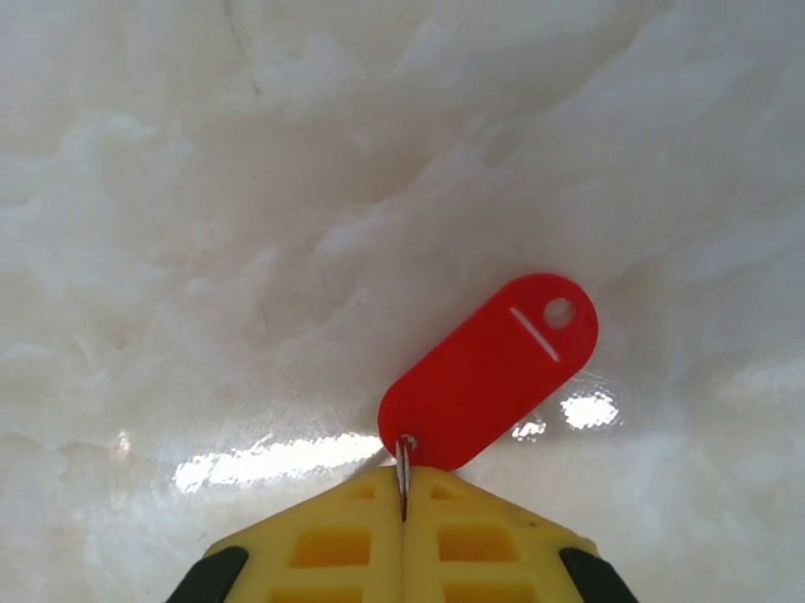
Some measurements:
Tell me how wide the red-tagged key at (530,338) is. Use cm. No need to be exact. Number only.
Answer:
2
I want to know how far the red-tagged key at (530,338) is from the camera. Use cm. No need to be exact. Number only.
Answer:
10
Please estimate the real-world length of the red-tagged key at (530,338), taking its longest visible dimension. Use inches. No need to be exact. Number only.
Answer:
2
